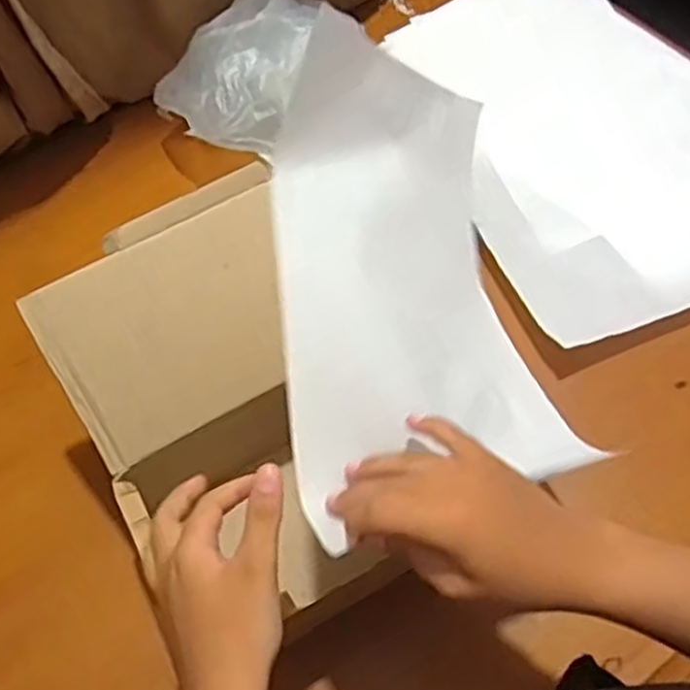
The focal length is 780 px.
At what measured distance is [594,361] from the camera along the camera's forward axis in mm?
638

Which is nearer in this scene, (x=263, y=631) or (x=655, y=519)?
(x=263, y=631)

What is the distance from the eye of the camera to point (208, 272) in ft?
1.83

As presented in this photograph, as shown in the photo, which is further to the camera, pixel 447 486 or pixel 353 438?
pixel 353 438

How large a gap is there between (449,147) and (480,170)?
6.38 inches

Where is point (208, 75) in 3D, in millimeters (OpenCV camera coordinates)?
(-126, -249, 712)

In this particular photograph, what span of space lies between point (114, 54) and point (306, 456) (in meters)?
0.53

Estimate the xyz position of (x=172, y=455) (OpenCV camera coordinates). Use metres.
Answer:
(-0.124, 0.079, 0.558)

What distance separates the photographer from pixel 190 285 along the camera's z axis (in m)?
0.56

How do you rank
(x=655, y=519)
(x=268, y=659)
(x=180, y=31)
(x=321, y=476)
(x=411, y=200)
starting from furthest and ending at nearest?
1. (x=180, y=31)
2. (x=655, y=519)
3. (x=411, y=200)
4. (x=321, y=476)
5. (x=268, y=659)

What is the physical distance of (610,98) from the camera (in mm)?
757

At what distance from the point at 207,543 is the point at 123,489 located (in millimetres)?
151

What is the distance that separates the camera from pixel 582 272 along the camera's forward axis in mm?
701

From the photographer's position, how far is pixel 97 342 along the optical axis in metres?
0.54

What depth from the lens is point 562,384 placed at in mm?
642

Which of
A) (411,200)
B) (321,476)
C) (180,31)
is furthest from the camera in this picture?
(180,31)

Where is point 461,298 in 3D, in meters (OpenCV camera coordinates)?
(0.084, -0.034, 0.560)

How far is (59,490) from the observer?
0.68 meters

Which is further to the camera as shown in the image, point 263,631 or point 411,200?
point 411,200

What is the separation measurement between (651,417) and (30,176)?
65.3 centimetres

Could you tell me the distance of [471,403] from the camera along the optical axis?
1.704ft

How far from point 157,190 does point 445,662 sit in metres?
0.53

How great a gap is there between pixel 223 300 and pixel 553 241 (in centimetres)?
32.3
